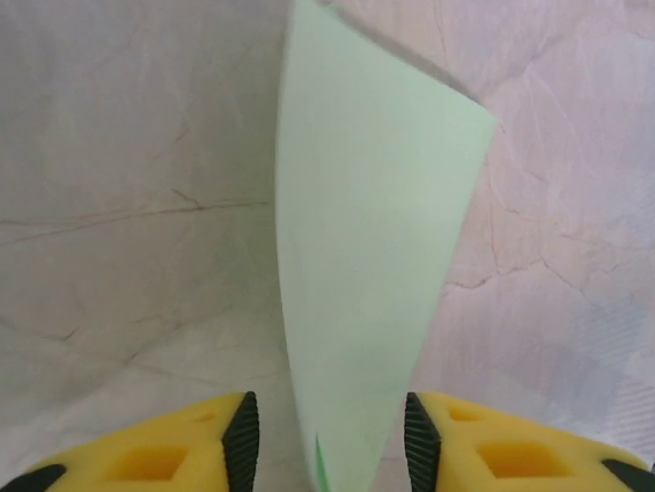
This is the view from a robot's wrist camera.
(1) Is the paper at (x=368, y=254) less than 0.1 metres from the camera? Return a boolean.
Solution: false
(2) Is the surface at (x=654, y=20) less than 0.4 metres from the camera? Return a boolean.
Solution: true
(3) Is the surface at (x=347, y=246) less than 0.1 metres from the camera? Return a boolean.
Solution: false
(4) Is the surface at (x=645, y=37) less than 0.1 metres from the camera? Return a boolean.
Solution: false
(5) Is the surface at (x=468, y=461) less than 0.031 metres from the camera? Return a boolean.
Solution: false
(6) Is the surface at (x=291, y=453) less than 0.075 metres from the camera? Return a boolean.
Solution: false
